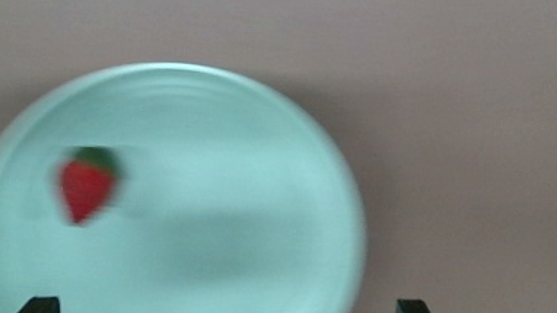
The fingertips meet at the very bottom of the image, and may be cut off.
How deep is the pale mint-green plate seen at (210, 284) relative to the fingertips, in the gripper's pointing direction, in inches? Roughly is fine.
6in
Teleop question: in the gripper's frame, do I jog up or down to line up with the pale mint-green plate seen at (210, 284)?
Down
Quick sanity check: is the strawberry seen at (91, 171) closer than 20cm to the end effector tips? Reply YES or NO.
YES
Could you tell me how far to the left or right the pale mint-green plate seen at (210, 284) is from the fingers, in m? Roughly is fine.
Left: 0.02m
